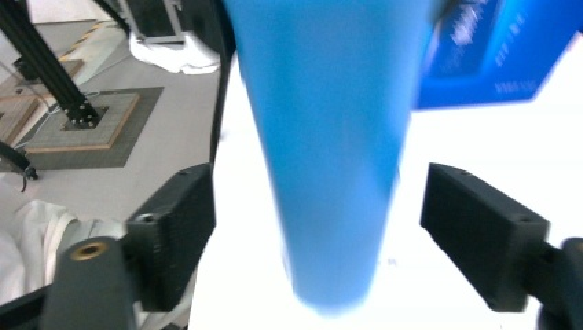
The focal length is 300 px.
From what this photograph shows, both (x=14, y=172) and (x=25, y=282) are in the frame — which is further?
(x=14, y=172)

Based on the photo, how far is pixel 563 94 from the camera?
0.370m

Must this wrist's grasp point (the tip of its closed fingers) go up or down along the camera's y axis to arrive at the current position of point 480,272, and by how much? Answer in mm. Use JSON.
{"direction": "down", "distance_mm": 21}

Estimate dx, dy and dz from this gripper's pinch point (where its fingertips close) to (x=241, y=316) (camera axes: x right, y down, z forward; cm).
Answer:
(-4.6, 10.7, 11.0)

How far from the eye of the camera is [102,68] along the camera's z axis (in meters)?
1.742

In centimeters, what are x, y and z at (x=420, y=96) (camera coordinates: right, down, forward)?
(15.1, -8.0, 34.9)

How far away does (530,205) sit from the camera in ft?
0.878

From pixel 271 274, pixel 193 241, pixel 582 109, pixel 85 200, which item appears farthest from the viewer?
pixel 85 200

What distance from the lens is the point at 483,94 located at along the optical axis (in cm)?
35.1

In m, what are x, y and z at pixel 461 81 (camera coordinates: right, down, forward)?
(0.192, -0.094, 0.336)

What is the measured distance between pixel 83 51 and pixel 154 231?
237.5cm

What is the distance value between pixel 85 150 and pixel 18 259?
1.116 m

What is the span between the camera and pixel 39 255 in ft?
1.133

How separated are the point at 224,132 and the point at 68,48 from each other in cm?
221.3

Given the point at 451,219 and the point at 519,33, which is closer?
the point at 451,219

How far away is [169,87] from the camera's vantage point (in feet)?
5.104

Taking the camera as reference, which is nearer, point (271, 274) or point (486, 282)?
point (486, 282)

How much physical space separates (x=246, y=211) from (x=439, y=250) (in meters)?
0.172

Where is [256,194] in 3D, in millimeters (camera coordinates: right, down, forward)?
(-35, 30, 299)

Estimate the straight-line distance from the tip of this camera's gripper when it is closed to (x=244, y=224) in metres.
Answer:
0.179

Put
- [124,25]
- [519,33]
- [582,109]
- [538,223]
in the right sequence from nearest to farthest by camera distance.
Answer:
[538,223], [519,33], [582,109], [124,25]

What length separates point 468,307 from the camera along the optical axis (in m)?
0.215

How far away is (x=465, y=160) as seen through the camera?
0.309m

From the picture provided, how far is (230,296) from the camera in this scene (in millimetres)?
234

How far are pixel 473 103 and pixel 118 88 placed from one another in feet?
5.573

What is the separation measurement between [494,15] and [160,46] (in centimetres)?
176.4

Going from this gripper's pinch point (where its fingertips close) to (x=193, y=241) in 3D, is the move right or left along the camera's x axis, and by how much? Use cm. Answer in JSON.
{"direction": "left", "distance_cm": 3.7}
